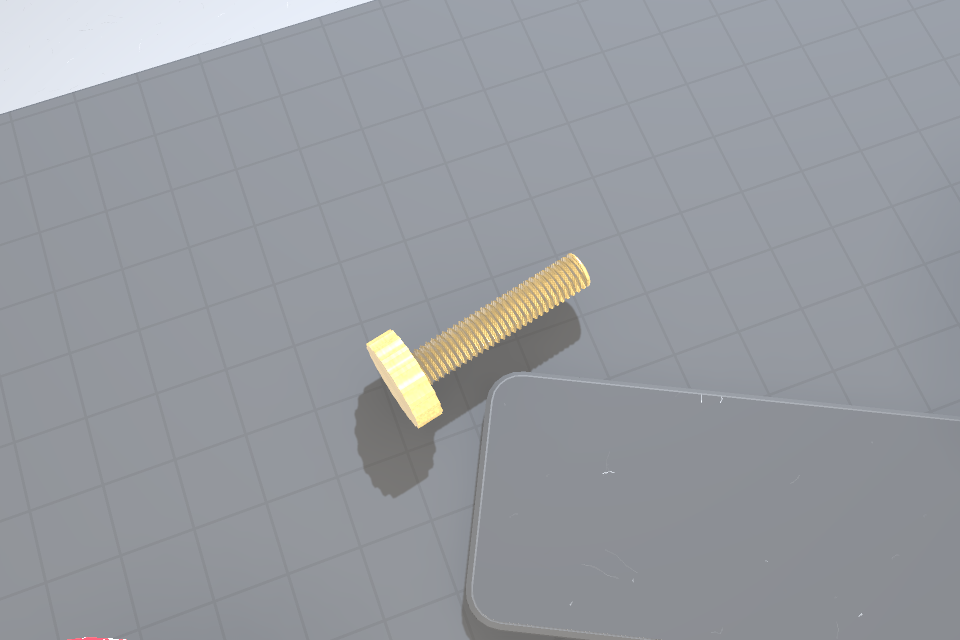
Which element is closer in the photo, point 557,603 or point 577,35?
point 557,603

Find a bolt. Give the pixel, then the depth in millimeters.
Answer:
(469, 337), 303 millimeters

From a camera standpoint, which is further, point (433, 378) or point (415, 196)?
point (415, 196)

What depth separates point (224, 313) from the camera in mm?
325

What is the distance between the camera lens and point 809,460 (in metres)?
0.301

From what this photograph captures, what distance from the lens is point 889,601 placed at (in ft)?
0.944

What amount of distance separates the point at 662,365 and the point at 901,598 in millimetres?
93

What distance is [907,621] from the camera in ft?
0.938

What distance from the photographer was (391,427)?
0.313 meters

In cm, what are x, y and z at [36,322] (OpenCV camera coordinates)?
(-13.8, 0.1, 32.4)

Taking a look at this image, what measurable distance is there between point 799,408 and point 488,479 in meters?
0.094

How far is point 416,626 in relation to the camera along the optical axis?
0.962ft

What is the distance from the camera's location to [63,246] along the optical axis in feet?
1.092

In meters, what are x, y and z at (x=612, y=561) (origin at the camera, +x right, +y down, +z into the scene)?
(0.037, 0.067, 0.291)

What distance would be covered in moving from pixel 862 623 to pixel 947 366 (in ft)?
0.282

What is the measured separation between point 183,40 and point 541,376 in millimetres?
1078

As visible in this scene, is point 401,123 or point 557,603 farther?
point 401,123

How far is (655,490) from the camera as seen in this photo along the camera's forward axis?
0.978 ft
